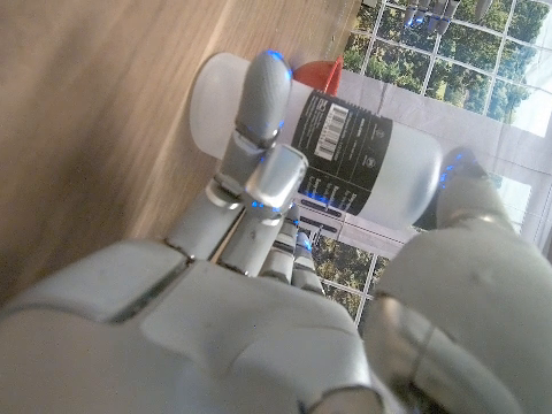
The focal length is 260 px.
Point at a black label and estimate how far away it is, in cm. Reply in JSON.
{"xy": [340, 133], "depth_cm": 13.1}
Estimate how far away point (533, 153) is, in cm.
78.9
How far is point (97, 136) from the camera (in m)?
0.10
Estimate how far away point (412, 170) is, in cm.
13.1
